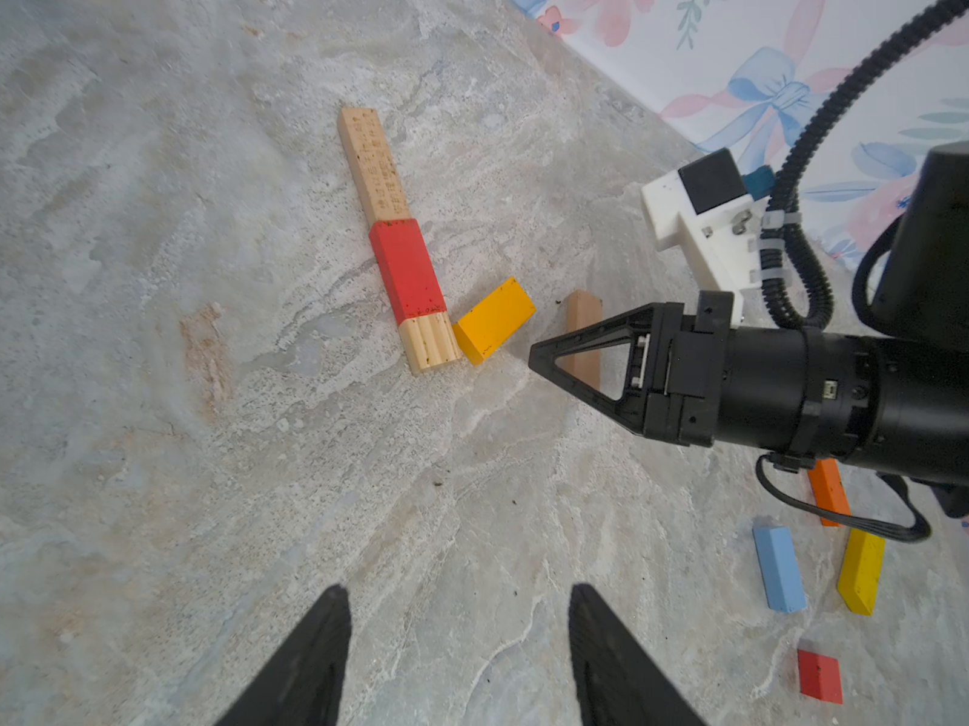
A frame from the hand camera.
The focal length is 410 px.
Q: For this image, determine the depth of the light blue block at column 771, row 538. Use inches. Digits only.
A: 13.6
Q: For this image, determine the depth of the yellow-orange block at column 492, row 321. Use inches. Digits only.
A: 10.5
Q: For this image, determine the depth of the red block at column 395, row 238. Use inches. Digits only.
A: 9.8
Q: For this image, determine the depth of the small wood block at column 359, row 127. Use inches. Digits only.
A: 10.2
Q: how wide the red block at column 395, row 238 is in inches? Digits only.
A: 1.3
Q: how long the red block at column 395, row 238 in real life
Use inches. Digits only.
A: 2.3
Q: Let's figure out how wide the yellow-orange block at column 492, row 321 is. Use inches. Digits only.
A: 1.1
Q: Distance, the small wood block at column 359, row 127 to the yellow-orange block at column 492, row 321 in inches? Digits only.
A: 5.6
